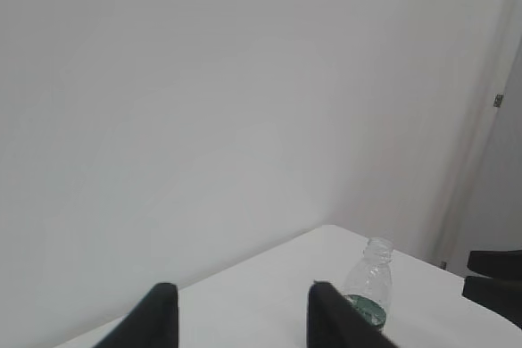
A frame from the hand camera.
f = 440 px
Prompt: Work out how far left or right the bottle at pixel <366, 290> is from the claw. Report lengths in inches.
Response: 5.8 in right

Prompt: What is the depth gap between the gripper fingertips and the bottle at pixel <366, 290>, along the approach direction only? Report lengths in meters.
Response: 0.339 m

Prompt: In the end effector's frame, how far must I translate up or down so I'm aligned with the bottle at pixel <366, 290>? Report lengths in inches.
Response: 8.2 in down

